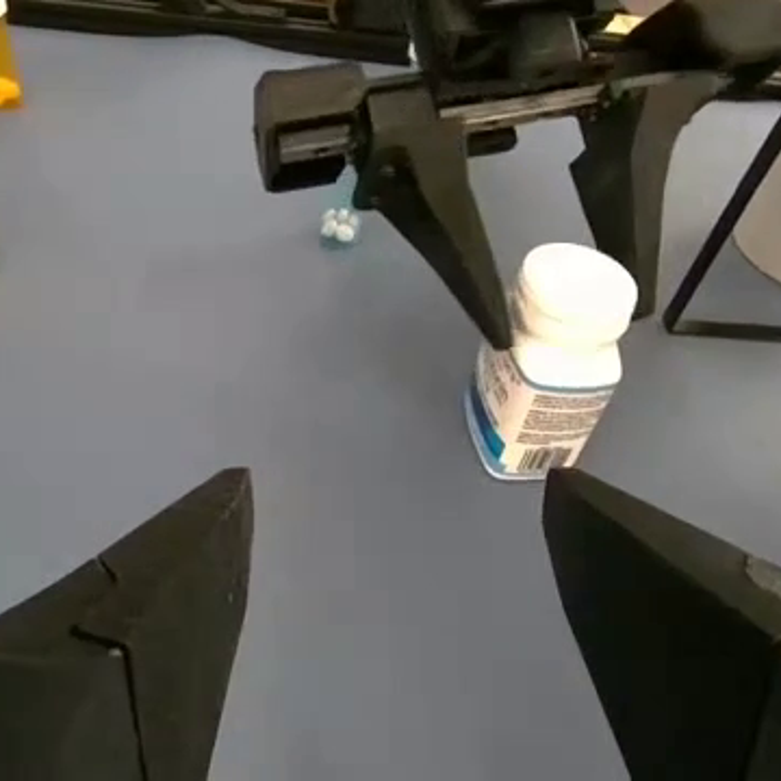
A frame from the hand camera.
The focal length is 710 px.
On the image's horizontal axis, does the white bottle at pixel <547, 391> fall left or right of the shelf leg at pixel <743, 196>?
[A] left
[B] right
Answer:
[A]
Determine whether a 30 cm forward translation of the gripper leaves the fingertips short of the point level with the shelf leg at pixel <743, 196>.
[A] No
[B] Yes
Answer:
[A]
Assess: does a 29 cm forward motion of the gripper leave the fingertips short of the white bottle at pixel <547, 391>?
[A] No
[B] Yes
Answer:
[A]
